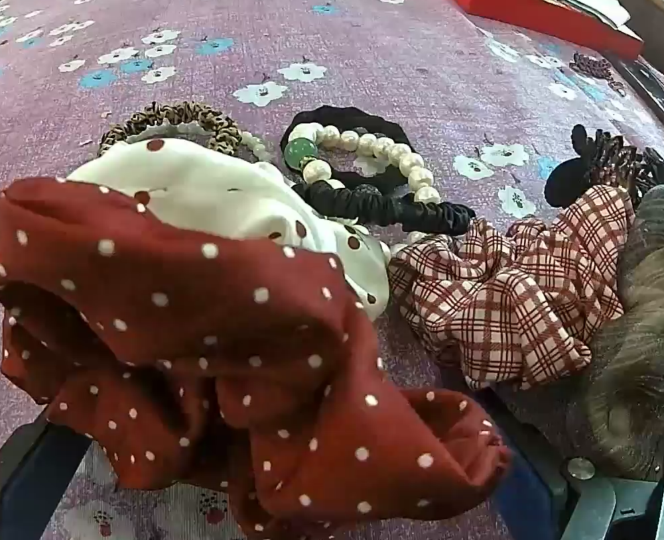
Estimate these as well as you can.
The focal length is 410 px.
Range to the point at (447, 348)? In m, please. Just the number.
0.109

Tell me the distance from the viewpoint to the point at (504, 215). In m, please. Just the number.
0.166

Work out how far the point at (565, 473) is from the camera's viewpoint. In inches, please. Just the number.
2.7

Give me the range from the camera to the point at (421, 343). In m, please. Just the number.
0.125

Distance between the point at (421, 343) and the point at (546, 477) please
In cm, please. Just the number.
6.3

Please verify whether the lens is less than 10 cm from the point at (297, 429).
Yes

